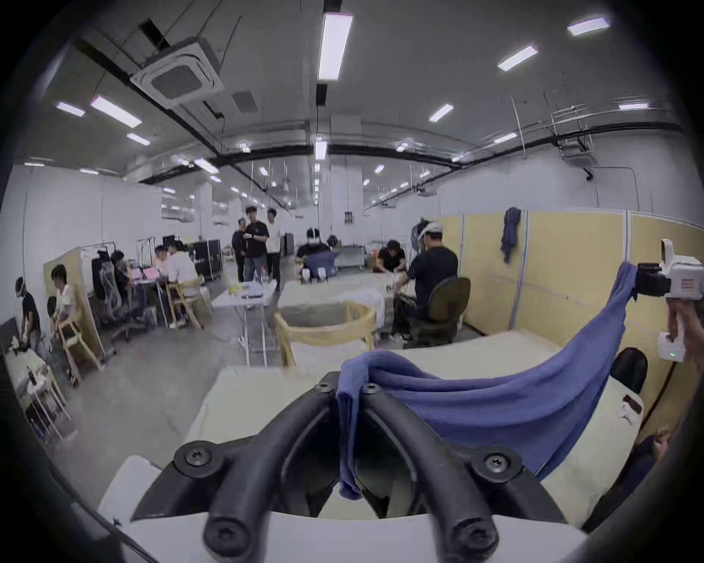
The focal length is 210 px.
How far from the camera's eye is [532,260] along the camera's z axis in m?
1.366

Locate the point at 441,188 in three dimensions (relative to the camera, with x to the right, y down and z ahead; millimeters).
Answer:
(4447, -4727, 9169)

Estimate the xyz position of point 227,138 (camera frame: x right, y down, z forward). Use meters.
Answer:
(-3.845, -4.448, 4.682)

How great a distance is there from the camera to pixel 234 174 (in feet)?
21.243

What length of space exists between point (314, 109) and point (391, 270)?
5854 mm

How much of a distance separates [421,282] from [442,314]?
314 millimetres

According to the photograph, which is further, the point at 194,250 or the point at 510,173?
the point at 510,173

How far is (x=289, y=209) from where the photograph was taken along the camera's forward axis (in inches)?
297.06

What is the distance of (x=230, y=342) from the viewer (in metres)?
2.092

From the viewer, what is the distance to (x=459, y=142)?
6708mm

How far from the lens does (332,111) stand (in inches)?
207.66

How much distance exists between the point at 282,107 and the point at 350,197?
12.006 feet

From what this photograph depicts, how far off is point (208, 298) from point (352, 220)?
472.2 centimetres

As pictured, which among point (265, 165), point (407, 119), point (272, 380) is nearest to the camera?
point (272, 380)

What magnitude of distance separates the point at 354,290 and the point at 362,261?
14.298 feet

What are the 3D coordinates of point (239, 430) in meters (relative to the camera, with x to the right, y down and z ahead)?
(-0.406, 0.532, 0.552)

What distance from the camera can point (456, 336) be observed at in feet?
6.940

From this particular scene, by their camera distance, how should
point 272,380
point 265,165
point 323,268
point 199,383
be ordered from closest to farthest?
point 272,380 < point 199,383 < point 323,268 < point 265,165

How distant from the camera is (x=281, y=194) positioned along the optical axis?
24.112 ft

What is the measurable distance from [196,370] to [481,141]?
1062.6 centimetres

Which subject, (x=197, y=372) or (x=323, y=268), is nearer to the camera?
(x=197, y=372)

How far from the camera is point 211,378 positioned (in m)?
1.441

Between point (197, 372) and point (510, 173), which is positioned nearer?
point (197, 372)
